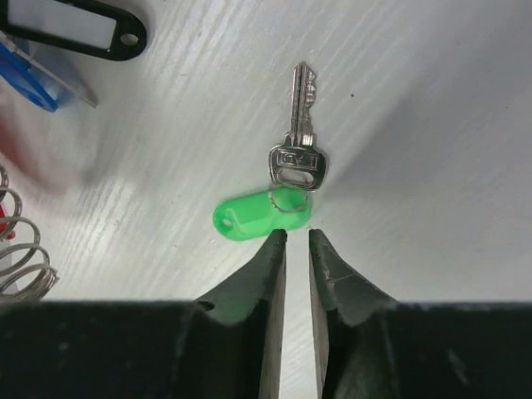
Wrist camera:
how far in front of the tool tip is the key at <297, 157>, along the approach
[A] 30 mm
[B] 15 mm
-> A
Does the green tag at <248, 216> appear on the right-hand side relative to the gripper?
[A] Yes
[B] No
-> B
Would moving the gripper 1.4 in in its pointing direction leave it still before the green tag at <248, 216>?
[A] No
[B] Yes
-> A
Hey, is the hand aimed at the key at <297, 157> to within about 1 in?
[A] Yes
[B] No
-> A
